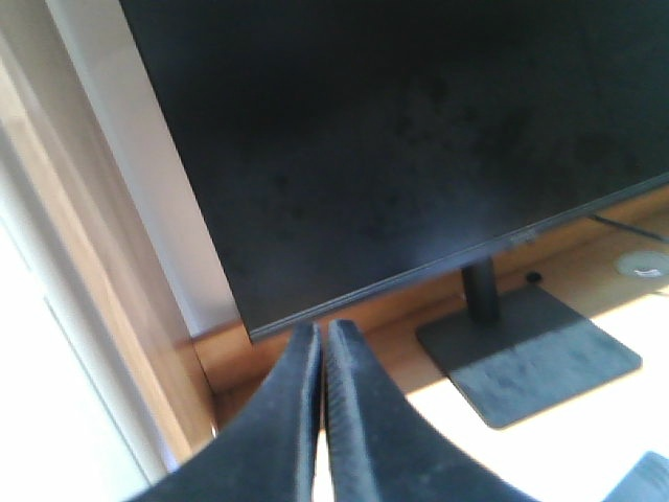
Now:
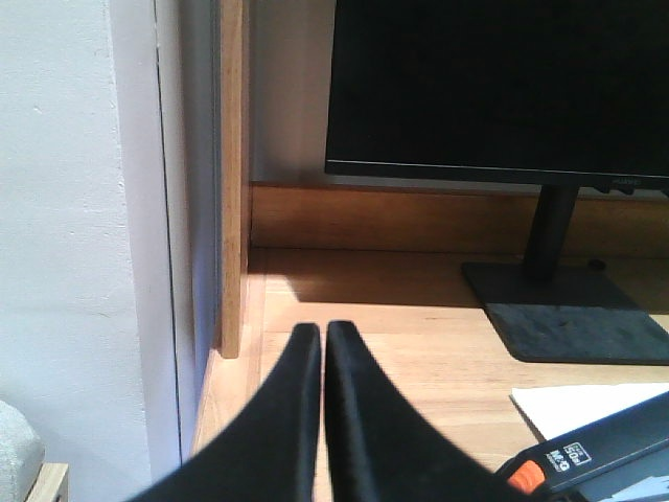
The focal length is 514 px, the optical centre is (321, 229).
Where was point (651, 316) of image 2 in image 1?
[596, 322]
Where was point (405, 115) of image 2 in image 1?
[303, 261]
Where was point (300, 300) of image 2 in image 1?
hidden
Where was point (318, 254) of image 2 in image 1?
hidden
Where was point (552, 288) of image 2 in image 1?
[501, 326]
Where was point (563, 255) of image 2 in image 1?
[501, 276]
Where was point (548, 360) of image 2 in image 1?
[521, 420]
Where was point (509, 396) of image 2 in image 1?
hidden
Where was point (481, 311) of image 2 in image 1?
[448, 383]
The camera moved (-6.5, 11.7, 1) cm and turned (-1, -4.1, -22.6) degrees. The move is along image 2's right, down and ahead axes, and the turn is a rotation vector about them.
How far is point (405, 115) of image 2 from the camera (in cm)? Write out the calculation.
Match in image 1: (303, 261)
Lens distortion: small
With the camera's turn undone = (303, 261) rotated by (1, 4.1, 22.6) degrees = (330, 250)
Shift in y = 250 - 115 = 135 px
Pixels from centre = 250 - 229 = 21 px
Depth = (focal length * move down - pixels from centre * move ahead) / shift = (514 * 11.7 - 21 * 1) / 135 = (6013.8 - 21) / 135 = 5992.8 / 135 = 44.4 cm
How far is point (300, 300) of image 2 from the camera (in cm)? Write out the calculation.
Match in image 1: hidden, so can't triangulate
Estimated depth ~ 55.0 cm
